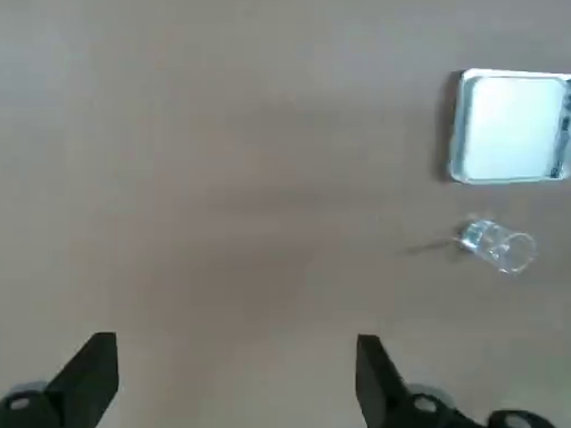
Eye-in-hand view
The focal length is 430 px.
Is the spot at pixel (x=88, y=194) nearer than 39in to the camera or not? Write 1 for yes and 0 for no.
1
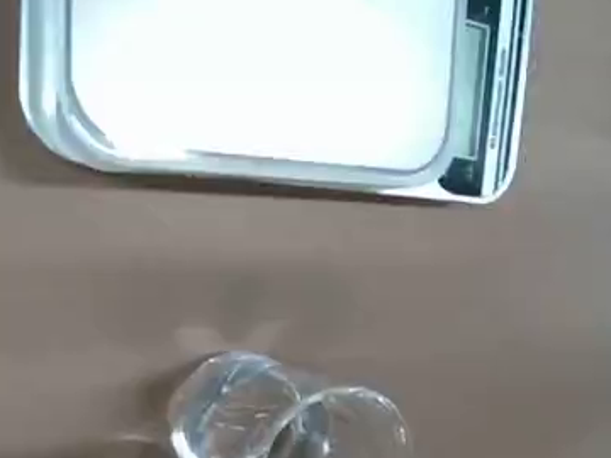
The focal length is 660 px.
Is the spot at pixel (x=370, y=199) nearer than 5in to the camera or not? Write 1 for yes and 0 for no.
0
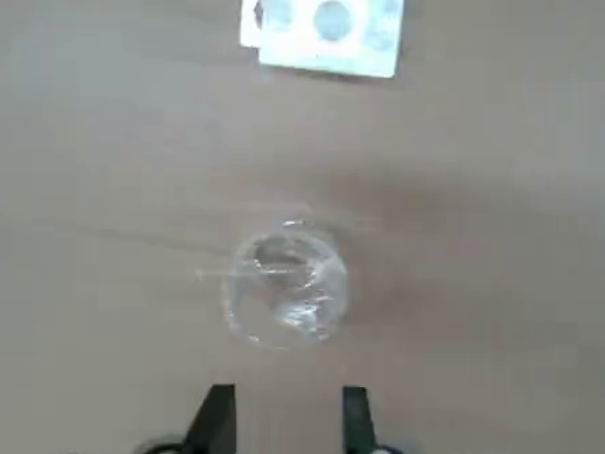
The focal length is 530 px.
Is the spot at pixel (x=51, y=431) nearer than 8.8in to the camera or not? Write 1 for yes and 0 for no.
0
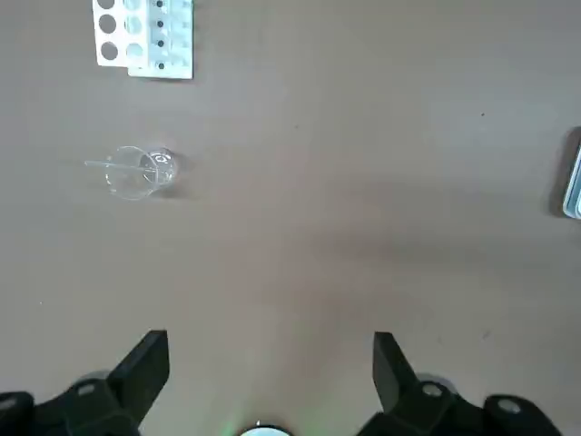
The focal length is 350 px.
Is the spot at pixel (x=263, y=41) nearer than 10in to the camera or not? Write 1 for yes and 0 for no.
0
